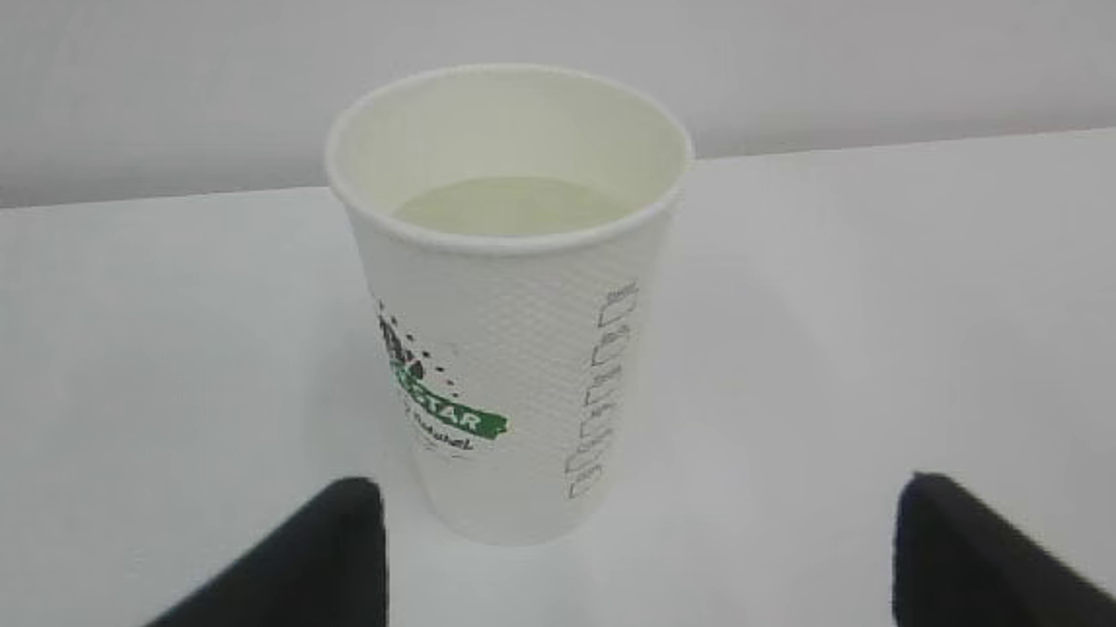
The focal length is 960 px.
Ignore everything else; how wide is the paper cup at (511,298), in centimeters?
6.8 cm
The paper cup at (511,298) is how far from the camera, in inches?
8.1 in
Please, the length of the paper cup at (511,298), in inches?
4.8 in
